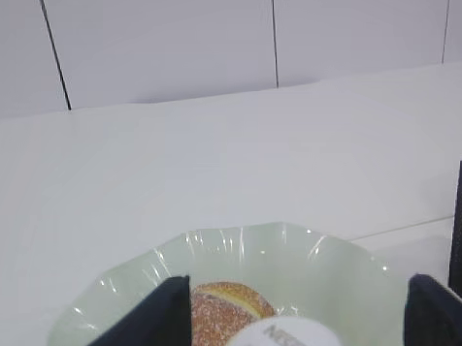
### Left or right: which way does the bread located at (225, 306) travel to reach the plate located at (315, 276) in this shot?
Right

### Would the fingertips overshoot the level of the plate located at (315, 276) were the gripper moved 10 centimeters forward along its axis? Answer yes or no.
No

### If the gripper moves 25 centimeters forward, will its fingertips overshoot the bread located at (225, 306)? Answer yes or no.
Yes

